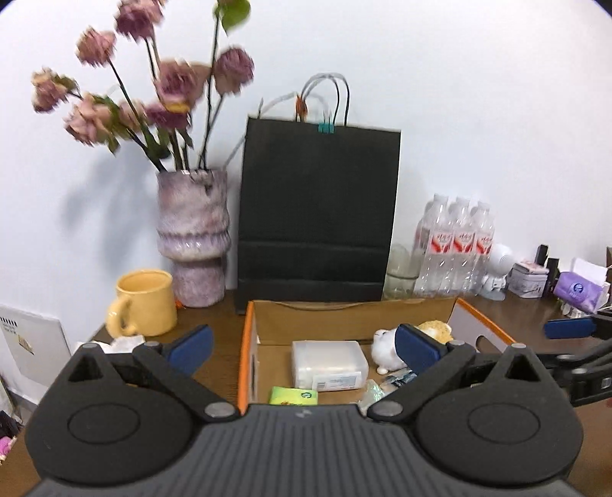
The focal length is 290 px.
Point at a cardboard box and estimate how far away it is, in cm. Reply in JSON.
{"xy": [272, 325], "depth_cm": 38.9}
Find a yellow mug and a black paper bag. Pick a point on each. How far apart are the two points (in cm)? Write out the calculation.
Yellow mug: pixel (143, 307), depth ≈ 36.7 cm
Black paper bag: pixel (317, 195), depth ≈ 44.9 cm
Difference in the image plane ≈ 30.8 cm
Depth difference = 44.9 − 36.7 = 8.2 cm
Straight-line distance = √(difference in the image plane² + depth difference²) = √(30.8² + 8.2²) = 31.9 cm
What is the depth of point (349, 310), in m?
0.397
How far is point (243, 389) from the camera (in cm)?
21.5
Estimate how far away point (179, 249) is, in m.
0.436
